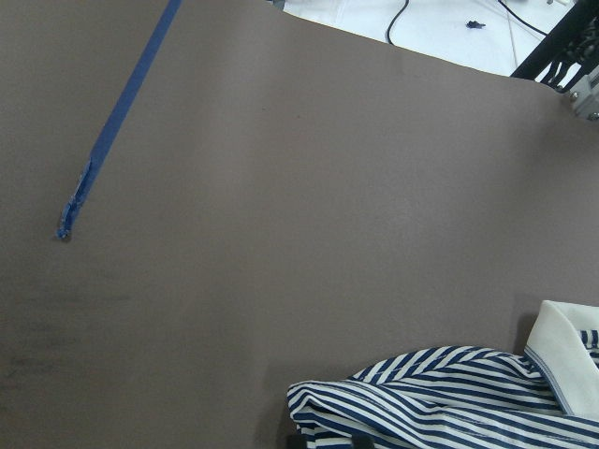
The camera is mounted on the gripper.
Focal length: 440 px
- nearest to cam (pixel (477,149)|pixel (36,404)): pixel (36,404)
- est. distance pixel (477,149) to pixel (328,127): 5 inches
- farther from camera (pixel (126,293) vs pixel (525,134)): pixel (525,134)
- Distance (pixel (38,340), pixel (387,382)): 7 inches
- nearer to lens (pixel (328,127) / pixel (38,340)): pixel (38,340)
